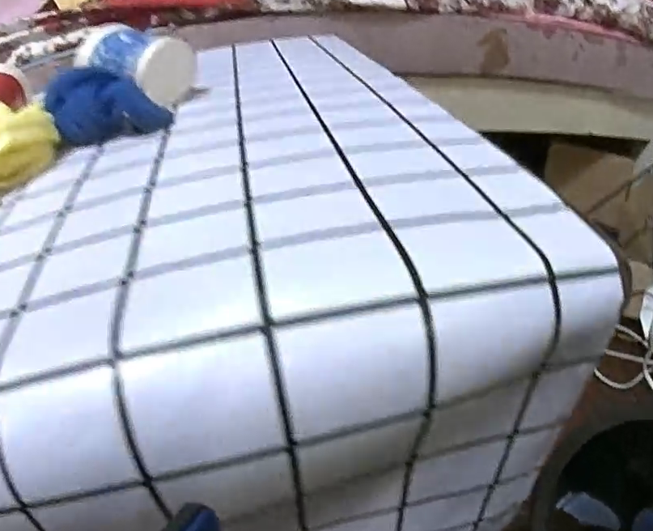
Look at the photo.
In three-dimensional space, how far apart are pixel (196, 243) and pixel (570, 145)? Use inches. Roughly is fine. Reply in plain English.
The estimated distance from pixel (570, 145) to pixel (196, 243) is 37 inches.
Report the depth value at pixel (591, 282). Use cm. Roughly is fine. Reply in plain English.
The depth of pixel (591, 282) is 15 centimetres.
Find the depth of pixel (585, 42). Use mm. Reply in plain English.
The depth of pixel (585, 42) is 708 millimetres.
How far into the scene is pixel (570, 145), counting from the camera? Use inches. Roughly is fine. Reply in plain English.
The distance from the camera to pixel (570, 145) is 36 inches.
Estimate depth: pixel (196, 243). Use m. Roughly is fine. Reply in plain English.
Looking through the camera, pixel (196, 243) is about 0.18 metres away.
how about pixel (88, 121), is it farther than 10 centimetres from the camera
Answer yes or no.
yes
